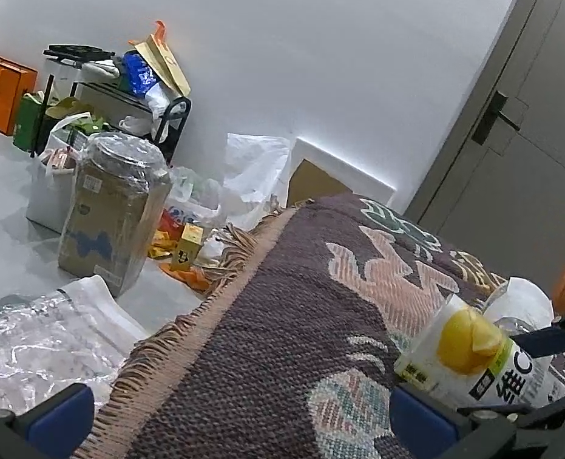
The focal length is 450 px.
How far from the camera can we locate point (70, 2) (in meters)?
1.811

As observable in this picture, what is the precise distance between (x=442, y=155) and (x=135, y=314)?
4.258 feet

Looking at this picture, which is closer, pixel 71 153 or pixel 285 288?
pixel 285 288

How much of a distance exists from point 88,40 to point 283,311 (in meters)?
2.058

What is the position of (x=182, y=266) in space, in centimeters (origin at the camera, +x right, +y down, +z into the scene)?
(-34.5, 12.7, 152.9)

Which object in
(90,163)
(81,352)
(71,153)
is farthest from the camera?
(71,153)

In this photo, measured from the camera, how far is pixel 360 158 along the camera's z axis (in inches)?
71.00

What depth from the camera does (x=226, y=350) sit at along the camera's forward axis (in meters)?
0.224

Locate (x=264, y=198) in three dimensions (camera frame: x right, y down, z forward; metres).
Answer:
(-0.067, -0.116, 1.674)

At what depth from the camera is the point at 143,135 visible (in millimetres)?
1771

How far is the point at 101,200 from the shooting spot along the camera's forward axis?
123.1 centimetres

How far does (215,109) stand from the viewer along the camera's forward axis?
1859 millimetres

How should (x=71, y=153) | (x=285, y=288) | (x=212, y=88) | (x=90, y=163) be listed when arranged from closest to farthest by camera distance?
(x=285, y=288), (x=90, y=163), (x=71, y=153), (x=212, y=88)

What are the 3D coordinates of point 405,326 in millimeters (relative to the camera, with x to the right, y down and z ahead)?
(94, 72, 329)

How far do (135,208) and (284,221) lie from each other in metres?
0.884

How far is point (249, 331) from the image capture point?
0.243 metres

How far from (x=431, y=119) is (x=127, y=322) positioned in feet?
4.801

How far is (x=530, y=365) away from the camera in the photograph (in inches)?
9.17

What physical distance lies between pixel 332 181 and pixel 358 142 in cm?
19.2

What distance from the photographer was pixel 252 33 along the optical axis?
1729 millimetres

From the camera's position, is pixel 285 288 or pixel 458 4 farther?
pixel 458 4

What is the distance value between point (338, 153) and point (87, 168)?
3.278ft

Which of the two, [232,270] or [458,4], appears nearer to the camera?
[232,270]
